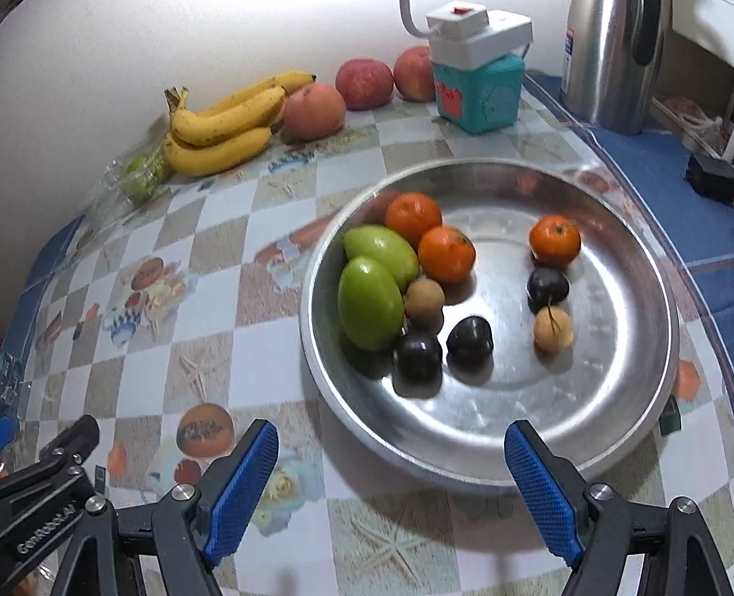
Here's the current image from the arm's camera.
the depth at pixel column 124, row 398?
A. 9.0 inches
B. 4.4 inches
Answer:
A.
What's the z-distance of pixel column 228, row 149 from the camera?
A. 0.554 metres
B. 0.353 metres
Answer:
B.
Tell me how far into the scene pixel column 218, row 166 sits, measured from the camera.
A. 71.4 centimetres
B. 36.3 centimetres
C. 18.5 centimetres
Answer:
B.
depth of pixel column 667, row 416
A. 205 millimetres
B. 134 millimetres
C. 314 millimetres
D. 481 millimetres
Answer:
B.
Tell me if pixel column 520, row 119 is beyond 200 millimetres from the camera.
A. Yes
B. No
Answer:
A.
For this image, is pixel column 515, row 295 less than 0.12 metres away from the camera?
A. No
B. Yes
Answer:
A.
